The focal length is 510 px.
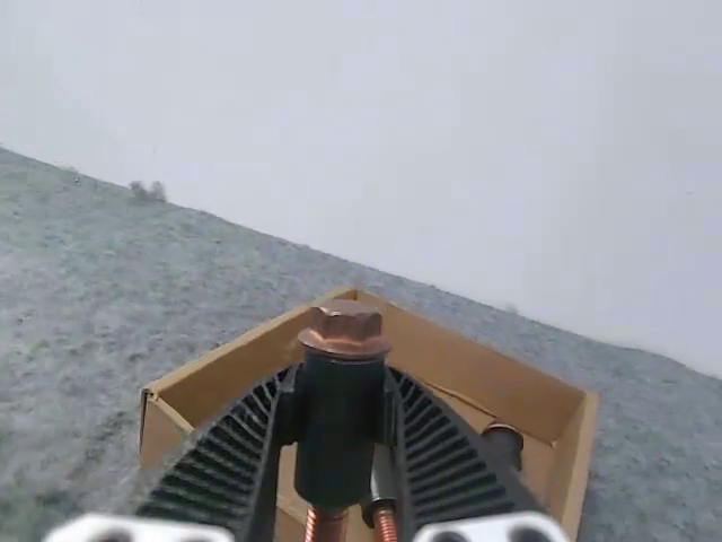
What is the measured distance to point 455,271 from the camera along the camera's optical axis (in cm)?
43.0

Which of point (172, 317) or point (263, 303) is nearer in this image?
point (172, 317)

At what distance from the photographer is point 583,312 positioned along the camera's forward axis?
40.7 centimetres

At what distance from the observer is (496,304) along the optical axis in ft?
1.40

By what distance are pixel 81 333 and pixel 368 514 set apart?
0.19 m

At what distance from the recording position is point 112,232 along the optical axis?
1.352ft

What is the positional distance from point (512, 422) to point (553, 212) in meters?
0.18

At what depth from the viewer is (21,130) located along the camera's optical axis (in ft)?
1.75

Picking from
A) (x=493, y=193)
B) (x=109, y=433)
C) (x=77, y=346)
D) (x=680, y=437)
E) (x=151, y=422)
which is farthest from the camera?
(x=493, y=193)

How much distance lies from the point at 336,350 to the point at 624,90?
336mm

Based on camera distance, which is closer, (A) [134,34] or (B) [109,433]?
(B) [109,433]

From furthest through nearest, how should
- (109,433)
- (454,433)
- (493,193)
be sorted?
1. (493,193)
2. (109,433)
3. (454,433)

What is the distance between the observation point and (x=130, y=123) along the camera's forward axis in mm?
489

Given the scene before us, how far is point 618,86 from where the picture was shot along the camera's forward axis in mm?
355

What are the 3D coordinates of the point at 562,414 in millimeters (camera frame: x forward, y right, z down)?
(268, 100, 75)

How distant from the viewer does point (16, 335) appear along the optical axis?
27.1 centimetres

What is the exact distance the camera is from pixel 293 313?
0.27 meters

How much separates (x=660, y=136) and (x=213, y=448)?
14.63 inches

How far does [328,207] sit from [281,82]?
0.363 feet

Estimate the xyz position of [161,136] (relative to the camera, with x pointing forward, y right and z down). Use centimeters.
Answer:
(48.1, -19.8, -12.8)

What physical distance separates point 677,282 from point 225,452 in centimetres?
38.6

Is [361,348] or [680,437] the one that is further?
[680,437]

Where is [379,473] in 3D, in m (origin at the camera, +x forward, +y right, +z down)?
(0.210, 0.003, 0.083)
